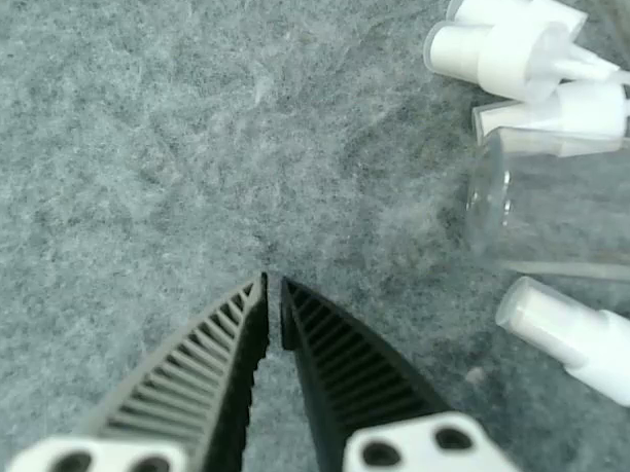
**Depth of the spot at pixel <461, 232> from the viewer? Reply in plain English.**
The spot at pixel <461, 232> sits 14.6 centimeters from the camera.

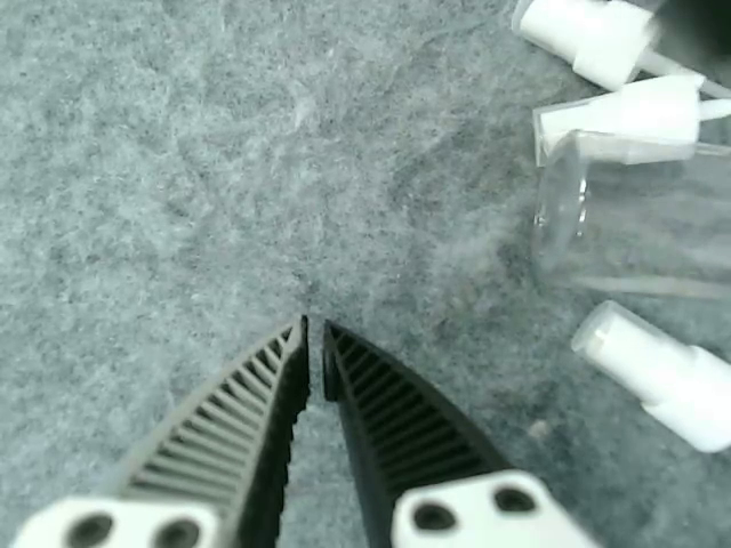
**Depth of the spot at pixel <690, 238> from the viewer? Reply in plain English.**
The spot at pixel <690, 238> sits 14.1 centimeters from the camera.

